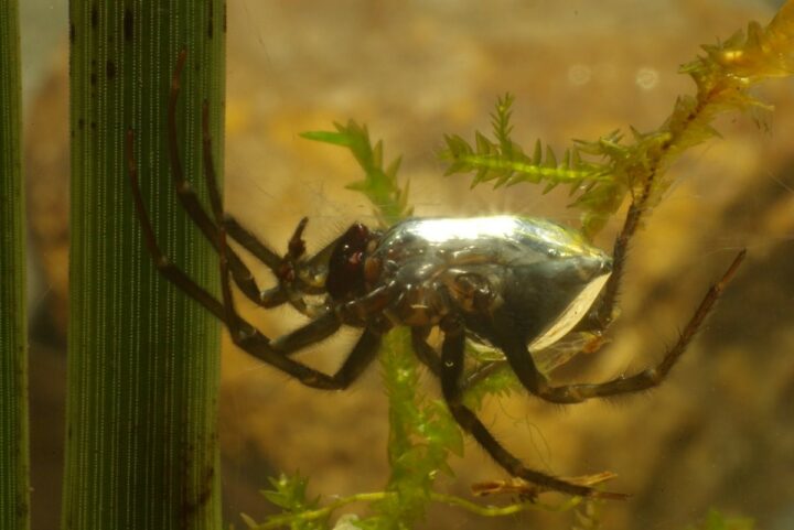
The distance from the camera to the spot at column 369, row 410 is seven centimetres.
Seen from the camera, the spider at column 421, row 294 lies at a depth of five centimetres.
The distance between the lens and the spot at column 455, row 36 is six centimetres.
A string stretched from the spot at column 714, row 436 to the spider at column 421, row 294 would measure two centimetres.
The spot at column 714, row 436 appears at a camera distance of six centimetres.
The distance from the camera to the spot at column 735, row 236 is six centimetres.
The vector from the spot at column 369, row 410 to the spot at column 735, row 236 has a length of two centimetres.
